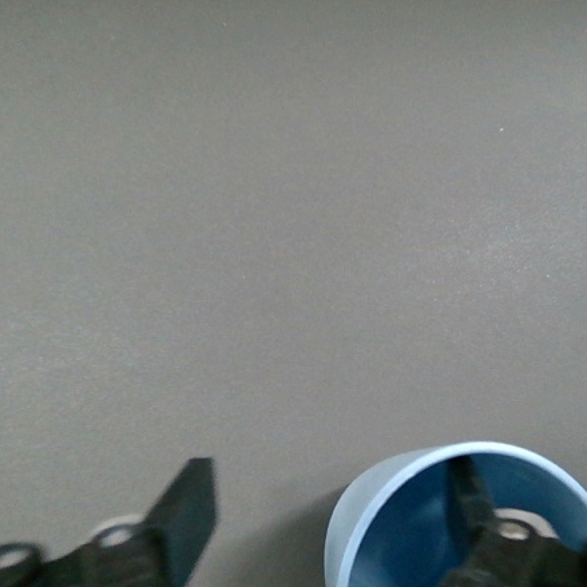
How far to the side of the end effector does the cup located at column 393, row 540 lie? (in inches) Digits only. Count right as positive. 0.9
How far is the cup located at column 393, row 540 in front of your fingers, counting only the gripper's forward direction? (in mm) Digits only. 52
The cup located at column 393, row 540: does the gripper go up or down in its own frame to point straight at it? down
